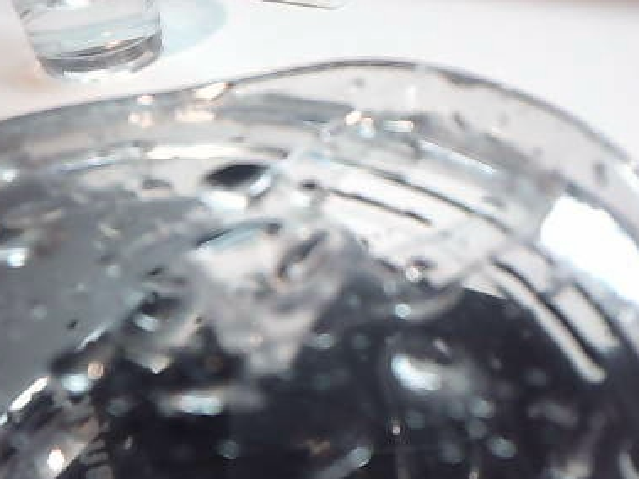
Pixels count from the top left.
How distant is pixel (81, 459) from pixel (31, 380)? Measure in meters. 0.031 m
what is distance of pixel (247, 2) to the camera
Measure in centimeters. 45.2 cm
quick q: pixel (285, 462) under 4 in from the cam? Nope
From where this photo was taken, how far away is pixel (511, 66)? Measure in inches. 13.8 in
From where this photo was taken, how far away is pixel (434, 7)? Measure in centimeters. 41.6 cm
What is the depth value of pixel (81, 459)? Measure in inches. 7.1 in
